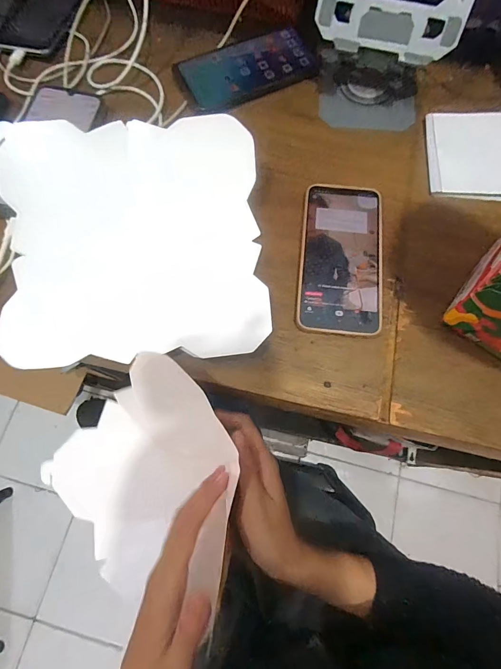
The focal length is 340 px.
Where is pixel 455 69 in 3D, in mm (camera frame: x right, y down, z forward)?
(248, -320, 414)

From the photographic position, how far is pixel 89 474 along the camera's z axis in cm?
36.6

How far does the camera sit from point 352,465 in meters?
1.006

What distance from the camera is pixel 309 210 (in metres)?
0.360

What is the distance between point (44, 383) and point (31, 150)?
51.7 cm

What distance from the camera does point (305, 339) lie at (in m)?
0.324

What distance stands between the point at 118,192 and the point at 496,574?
1222mm

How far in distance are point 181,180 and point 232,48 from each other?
0.202 metres

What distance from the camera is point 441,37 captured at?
345mm

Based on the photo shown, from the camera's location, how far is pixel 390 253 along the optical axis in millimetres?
355

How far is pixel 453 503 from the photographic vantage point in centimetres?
95.1

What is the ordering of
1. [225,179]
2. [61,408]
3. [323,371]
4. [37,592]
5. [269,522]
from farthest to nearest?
[37,592] > [61,408] > [225,179] > [323,371] > [269,522]

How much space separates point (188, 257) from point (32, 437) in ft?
3.101

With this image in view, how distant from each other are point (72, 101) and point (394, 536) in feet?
3.803

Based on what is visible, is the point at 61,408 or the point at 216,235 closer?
the point at 216,235

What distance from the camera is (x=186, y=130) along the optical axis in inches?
13.52

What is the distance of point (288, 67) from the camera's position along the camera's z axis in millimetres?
415

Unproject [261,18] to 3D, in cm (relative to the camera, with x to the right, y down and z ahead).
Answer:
(1.4, -38.8, 42.0)

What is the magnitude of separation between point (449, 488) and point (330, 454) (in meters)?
0.335

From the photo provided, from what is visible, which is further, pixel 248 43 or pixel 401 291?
pixel 248 43

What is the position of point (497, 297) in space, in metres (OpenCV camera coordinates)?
(0.178, -0.027, 0.246)

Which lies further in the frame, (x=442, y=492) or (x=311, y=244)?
(x=442, y=492)

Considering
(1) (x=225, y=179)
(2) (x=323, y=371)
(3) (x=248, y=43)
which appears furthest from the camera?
(3) (x=248, y=43)
